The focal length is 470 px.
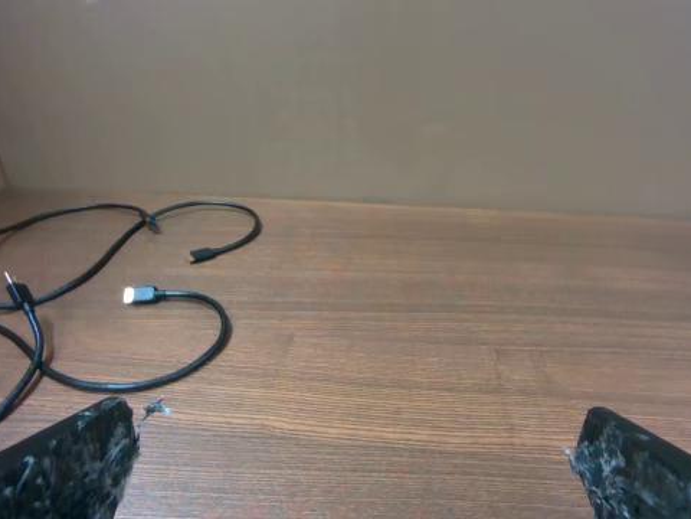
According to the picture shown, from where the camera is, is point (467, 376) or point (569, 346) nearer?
point (467, 376)

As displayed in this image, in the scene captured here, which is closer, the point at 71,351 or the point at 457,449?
the point at 457,449

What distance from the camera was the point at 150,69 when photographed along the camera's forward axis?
0.578 meters

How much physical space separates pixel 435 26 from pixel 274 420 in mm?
446

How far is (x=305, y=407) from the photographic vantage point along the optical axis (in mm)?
321

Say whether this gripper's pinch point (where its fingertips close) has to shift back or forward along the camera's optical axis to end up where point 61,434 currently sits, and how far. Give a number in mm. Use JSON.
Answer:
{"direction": "back", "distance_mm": 20}

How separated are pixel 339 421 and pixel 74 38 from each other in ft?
1.827

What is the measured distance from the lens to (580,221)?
1.897 feet

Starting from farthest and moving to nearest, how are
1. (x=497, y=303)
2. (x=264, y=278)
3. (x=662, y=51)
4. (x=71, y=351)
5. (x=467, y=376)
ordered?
(x=662, y=51), (x=264, y=278), (x=497, y=303), (x=71, y=351), (x=467, y=376)

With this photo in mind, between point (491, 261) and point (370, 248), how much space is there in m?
0.131

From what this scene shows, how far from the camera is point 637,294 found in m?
0.438

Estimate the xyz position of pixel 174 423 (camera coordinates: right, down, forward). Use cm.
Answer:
(-11.2, 10.7, 30.9)

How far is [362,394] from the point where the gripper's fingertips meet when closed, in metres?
0.244

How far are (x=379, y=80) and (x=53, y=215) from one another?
1.416ft

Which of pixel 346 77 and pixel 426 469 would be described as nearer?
pixel 426 469

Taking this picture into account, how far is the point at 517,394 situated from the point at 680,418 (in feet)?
0.359

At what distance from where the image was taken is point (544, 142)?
0.565 m

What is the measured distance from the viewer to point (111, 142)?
0.631 metres

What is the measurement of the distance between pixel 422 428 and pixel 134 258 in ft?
1.148

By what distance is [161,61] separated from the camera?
572mm

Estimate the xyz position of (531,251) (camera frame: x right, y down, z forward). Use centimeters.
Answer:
(20.8, -0.9, 51.1)

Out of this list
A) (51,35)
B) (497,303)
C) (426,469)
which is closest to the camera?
(426,469)

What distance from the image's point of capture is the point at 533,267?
483 mm

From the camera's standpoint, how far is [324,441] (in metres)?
0.296

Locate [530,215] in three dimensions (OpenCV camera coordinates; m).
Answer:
(0.240, -0.057, 0.595)

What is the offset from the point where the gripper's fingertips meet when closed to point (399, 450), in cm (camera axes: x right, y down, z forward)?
(3.1, 8.5, 19.5)

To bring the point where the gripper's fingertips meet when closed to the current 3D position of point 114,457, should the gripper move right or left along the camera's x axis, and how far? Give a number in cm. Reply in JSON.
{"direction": "left", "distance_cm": 4.6}
